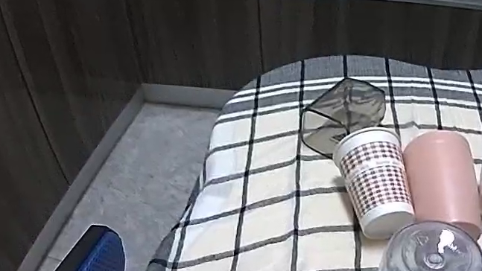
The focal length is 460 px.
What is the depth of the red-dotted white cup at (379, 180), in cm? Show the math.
Physical size ≈ 5.8 cm
Endpoints: (348, 193), (405, 171)
Size in pixels = √((405 − 348)² + (193 − 171)²) = 61 px
Depth = focal length × physical size ÷ size in pixels = 460 × 5.8 ÷ 61 = 43.7 cm
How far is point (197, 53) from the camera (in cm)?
125.7
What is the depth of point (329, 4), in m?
1.11
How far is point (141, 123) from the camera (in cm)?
134.6
